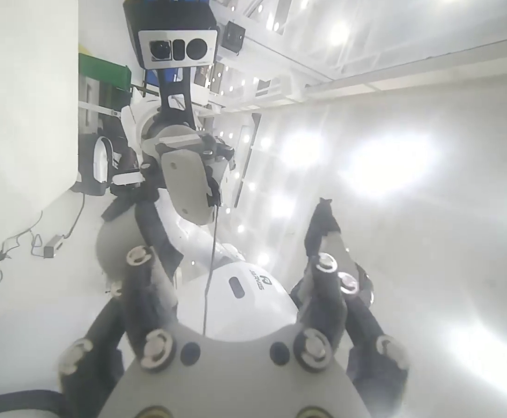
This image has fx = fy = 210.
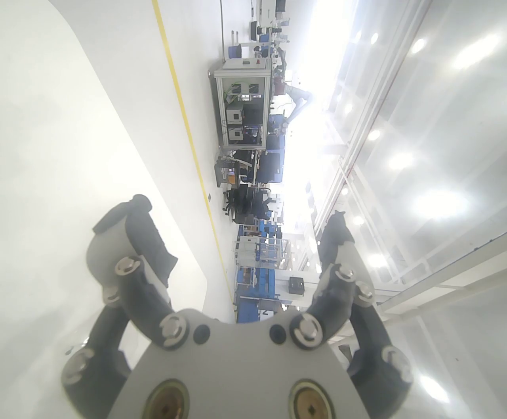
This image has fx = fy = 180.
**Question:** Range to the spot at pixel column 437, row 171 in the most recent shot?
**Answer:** 323 cm.

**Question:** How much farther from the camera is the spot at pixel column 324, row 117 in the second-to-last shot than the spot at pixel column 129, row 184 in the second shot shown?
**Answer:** 308 cm.

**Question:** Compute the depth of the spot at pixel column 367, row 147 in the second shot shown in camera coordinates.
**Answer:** 522 cm.

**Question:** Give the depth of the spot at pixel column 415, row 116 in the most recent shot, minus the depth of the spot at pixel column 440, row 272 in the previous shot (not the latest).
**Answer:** 182 cm.

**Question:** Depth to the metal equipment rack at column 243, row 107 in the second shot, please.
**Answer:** 289 cm.

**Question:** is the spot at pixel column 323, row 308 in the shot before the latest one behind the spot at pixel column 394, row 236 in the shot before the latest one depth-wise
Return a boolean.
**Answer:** False

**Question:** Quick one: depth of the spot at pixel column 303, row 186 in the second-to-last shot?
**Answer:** 371 cm.

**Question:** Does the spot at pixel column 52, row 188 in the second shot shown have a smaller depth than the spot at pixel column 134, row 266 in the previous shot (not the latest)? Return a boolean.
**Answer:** False

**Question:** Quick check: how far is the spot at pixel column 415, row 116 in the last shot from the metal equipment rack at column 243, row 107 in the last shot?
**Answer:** 387 cm.

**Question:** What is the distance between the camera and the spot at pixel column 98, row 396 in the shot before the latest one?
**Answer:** 7 cm.

